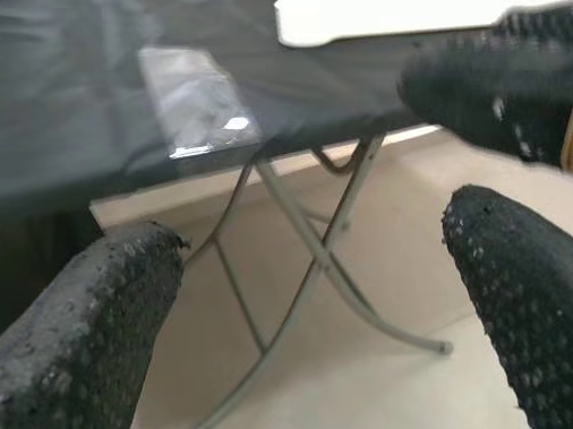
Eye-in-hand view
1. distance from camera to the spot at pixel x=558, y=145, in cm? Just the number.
9.4
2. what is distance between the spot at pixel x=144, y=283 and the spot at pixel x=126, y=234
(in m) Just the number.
0.011
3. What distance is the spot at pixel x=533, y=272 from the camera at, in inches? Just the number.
2.9
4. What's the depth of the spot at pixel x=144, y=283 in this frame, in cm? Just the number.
8.1
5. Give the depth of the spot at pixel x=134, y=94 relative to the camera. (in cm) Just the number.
38.3
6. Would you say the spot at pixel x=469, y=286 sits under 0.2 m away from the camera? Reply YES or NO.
YES
